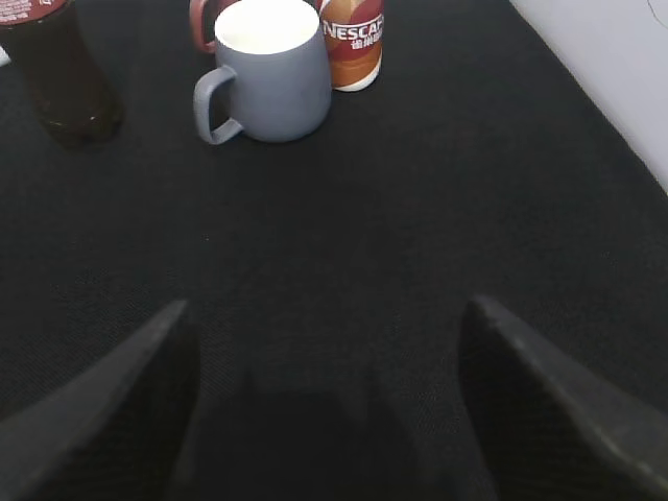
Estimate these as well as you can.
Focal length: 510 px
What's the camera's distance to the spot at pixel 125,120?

14.9 inches

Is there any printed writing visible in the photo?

Yes, there is printed writing on a container near the top.

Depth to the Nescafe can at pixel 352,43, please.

14.3 inches

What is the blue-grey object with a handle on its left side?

A mug

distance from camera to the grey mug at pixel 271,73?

12.6 inches

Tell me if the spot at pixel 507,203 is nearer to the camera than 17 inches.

yep

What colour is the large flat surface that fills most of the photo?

Black

